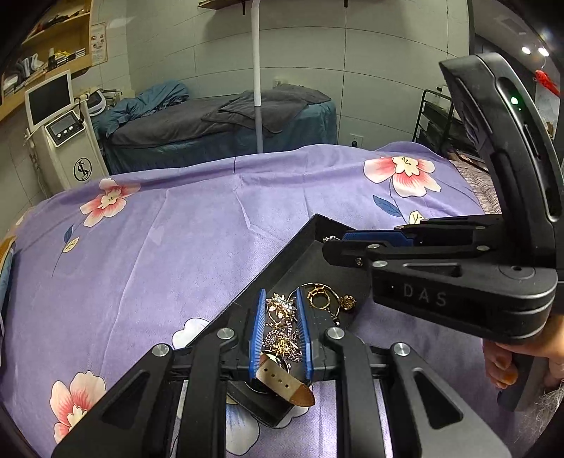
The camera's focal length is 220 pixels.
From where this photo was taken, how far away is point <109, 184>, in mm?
Maybe 358 millimetres.

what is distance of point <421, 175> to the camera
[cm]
Point <421, 175> sits about 33.2 centimetres away.

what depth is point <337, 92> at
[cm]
Estimated at 106.1 centimetres.

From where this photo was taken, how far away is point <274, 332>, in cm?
Close to 19.2 centimetres.

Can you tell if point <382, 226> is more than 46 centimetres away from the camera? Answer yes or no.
no

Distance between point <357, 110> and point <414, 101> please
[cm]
Best guess: 36.8 centimetres.

